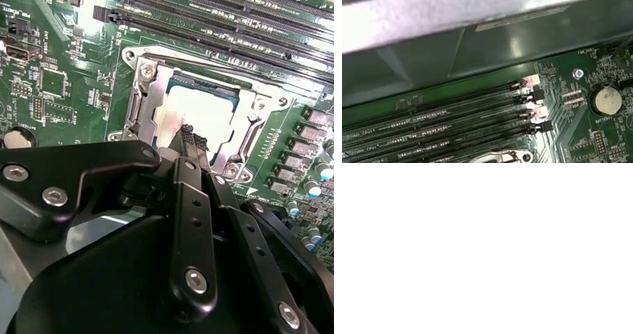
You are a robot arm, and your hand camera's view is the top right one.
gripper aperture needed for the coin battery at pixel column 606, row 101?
2.3 cm
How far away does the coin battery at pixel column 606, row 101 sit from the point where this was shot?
19.4 cm
